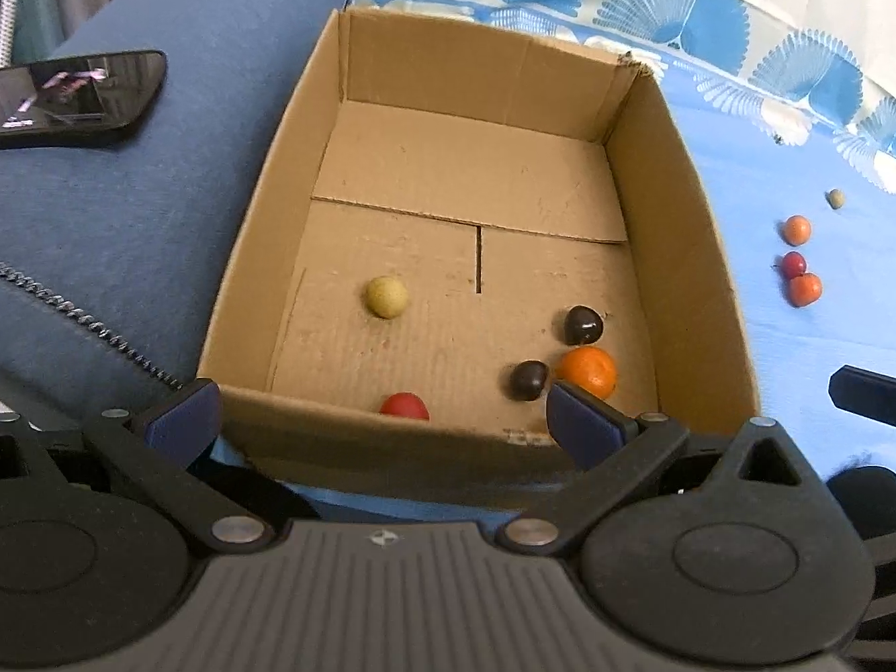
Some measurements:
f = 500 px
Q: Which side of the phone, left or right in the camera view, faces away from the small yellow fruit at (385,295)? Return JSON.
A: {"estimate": "left"}
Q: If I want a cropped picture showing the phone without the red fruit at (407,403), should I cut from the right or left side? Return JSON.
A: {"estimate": "right"}
